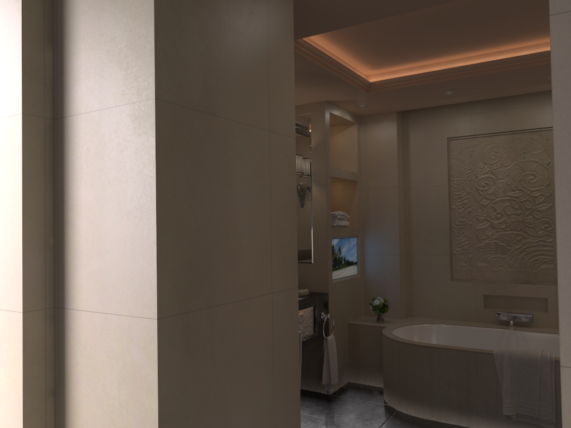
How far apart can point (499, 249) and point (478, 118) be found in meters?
1.18

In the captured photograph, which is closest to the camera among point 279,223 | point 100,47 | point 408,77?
point 100,47

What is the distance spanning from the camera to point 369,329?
14.4 feet

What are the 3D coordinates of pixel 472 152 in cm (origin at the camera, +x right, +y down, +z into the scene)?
(170, -55, 449)

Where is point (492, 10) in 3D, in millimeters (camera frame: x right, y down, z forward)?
(1188, -1172, 2843)

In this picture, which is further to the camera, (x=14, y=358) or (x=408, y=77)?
(x=408, y=77)

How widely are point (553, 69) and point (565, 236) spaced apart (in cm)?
30

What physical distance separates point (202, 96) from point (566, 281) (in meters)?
1.17

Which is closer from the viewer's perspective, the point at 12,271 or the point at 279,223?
the point at 12,271

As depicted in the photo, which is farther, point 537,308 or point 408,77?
point 537,308

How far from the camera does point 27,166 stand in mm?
1589

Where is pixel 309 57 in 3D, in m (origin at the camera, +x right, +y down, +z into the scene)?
(0.15, -1.01, 3.19)

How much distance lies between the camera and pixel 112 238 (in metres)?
1.51

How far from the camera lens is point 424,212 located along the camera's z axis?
469cm

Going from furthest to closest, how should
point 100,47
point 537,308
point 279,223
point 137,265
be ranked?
point 537,308 > point 279,223 > point 100,47 > point 137,265

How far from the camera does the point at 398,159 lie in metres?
4.69

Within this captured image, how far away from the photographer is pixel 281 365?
196 cm

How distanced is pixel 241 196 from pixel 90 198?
1.65ft

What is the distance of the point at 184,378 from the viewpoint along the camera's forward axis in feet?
4.90

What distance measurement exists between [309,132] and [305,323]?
163cm

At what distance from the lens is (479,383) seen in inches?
134

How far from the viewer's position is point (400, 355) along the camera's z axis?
12.4 ft

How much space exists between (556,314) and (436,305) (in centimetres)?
98
